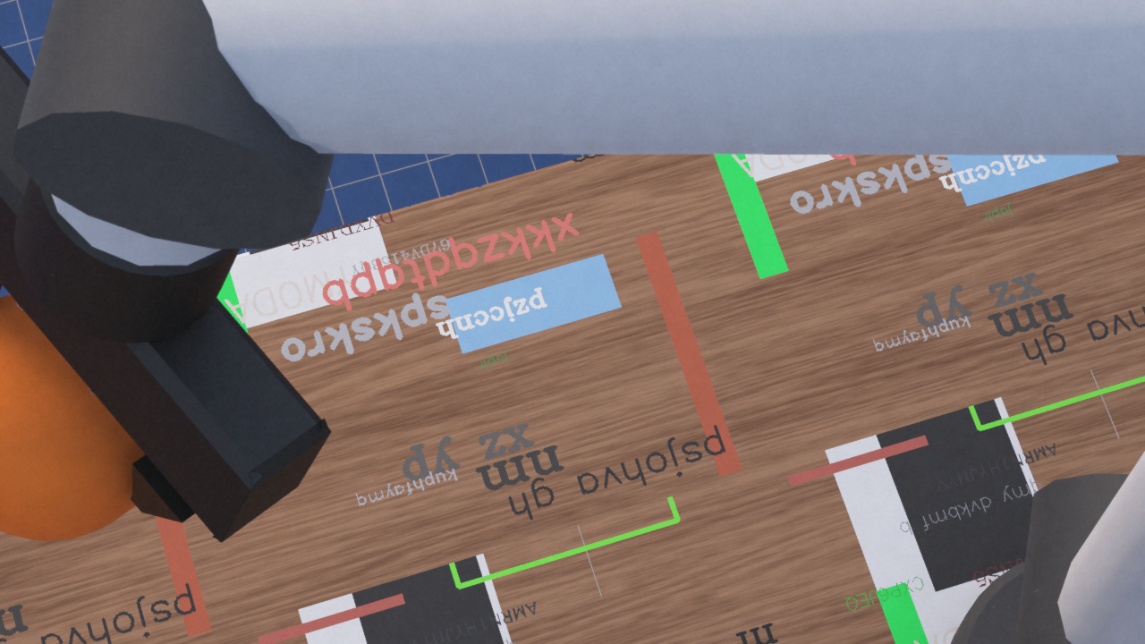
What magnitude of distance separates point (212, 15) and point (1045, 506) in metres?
0.372

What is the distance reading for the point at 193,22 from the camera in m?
0.636

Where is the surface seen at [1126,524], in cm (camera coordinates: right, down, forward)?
(15.6, 5.7, 77.0)

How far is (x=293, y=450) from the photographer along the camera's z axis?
2.521 feet

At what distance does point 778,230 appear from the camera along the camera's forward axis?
104.9cm

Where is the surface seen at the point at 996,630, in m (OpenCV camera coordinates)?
(0.148, 0.108, 0.957)

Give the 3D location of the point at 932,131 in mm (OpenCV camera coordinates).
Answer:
(72, -38, 545)

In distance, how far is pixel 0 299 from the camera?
2.805 ft

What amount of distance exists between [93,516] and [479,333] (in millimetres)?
224

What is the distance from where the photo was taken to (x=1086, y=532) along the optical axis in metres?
0.869

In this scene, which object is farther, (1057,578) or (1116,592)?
(1057,578)

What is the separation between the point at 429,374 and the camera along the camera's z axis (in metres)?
1.026

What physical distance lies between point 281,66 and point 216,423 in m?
0.164

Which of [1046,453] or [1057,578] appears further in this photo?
[1046,453]

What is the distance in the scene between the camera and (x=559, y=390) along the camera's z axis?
40.32 inches

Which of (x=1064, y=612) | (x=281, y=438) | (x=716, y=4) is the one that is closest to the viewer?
(x=716, y=4)

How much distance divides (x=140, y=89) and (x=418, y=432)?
40.1 cm

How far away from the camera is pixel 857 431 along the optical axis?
3.347 ft

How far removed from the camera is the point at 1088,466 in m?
1.017

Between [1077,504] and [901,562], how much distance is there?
0.135 metres

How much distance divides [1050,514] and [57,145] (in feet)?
1.234

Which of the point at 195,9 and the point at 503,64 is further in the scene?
the point at 195,9

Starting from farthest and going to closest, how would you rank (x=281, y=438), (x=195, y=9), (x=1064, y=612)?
(x=1064, y=612), (x=281, y=438), (x=195, y=9)
